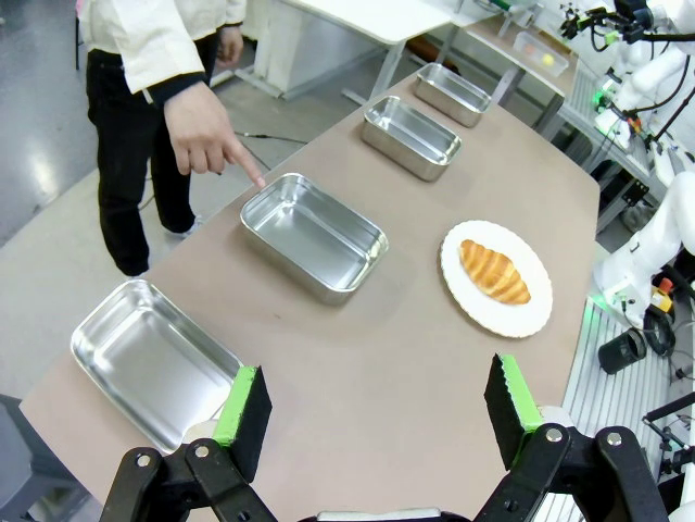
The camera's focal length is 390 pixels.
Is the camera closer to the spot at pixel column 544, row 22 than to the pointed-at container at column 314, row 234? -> nope
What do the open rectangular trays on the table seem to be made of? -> They seem to be made of shiny metal, like stainless steel.
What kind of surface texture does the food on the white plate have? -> Curved ridges across its surface
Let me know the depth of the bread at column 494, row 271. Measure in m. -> 0.60 m
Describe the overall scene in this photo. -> A brownish table holds four open rectangular trays and a white plate with a croissant on it. A person in a white top and dark trousers stands beside the table and points at one of the trays. Black gripper jaws with green pads are in the foreground, and white robot arms are visible on the right.
